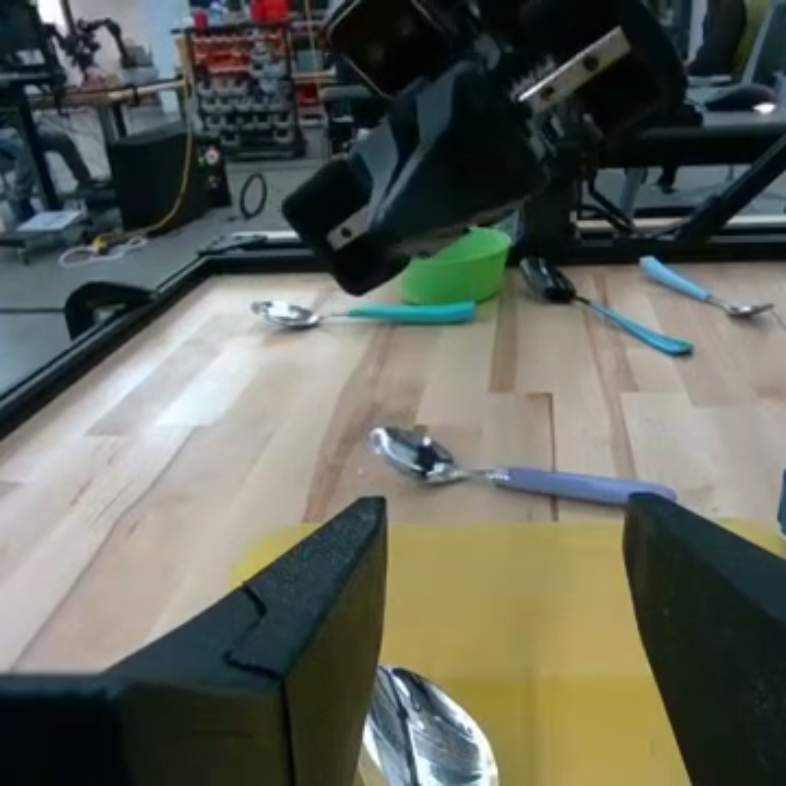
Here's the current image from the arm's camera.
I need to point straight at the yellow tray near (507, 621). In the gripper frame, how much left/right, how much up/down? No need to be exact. right 2 centimetres, down 13 centimetres
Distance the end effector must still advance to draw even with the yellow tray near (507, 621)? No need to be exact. 15 centimetres
